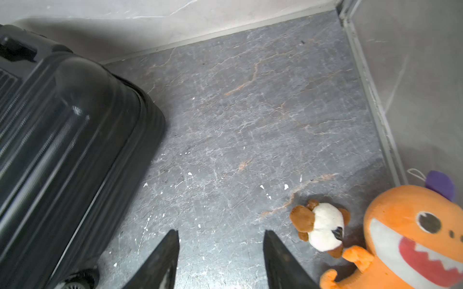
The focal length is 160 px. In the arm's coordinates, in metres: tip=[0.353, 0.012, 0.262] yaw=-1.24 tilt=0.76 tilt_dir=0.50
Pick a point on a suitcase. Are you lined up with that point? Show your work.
Suitcase: pixel (82, 123)
Going straight down, the gripper lands at: (244, 206)
Gap right in the image ~ -0.211 m
Gap up in the image ~ 0.109 m
Image right, in the arm's axes = (cos(yaw), sin(yaw)) = (cos(-1.24), sin(-1.24)) = (0.325, -0.946)
Image up, in the arm's axes = (-sin(yaw), cos(yaw)) = (0.946, 0.325)
Move = gap right * image right + gap up * image up = -0.211 * (0.325, -0.946) + 0.109 * (0.946, 0.325) = (0.035, 0.235) m
Goal = tip + move = (0.353, 0.012) + (0.035, 0.235) = (0.388, 0.247) m
Length of the move = sqrt(0.035**2 + 0.235**2) = 0.238 m
Lined up (within 0.02 m)? 0.238 >= 0.02, so no
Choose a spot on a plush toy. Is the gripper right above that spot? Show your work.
Plush toy: pixel (319, 221)
Going straight down, the gripper lands at: (244, 206)
Gap right in the image ~ 0.127 m
Gap up in the image ~ -0.017 m
Image right, in the arm's axes = (cos(yaw), sin(yaw)) = (cos(-1.24), sin(-1.24)) = (0.325, -0.946)
Image up, in the arm's axes = (-sin(yaw), cos(yaw)) = (0.946, 0.325)
Move = gap right * image right + gap up * image up = 0.127 * (0.325, -0.946) + (-0.017) * (0.946, 0.325) = (0.025, -0.126) m
Goal = tip + move = (0.353, 0.012) + (0.025, -0.126) = (0.378, -0.114) m
Length of the move = sqrt(0.025**2 + (-0.126)**2) = 0.128 m
Lined up (within 0.02 m)? 0.128 >= 0.02, so no
